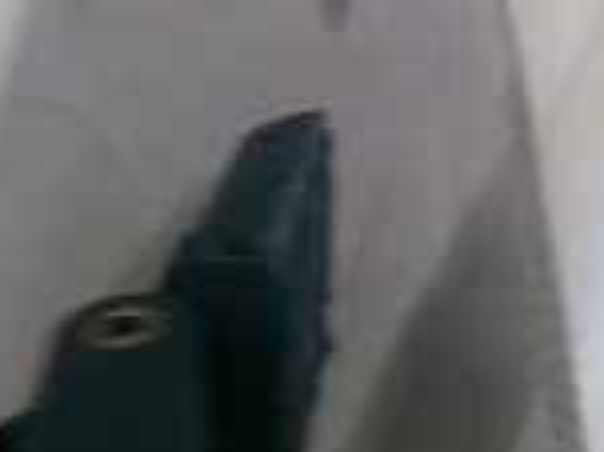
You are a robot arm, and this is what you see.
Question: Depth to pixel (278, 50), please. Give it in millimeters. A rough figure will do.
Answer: 169

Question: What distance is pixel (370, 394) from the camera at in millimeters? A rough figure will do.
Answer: 148

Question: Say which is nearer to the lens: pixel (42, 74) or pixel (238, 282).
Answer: pixel (238, 282)

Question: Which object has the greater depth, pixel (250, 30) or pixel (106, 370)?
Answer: pixel (250, 30)

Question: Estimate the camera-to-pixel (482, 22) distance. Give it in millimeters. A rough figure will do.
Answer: 171

